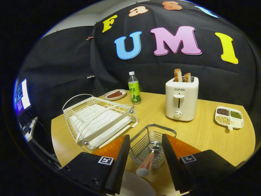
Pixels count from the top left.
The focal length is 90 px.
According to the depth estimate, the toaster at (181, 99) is 257 mm from the camera.
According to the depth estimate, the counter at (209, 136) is 174 mm from the camera.
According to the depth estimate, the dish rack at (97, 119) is 420 mm from the camera.
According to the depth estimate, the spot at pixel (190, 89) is 230 mm from the camera.
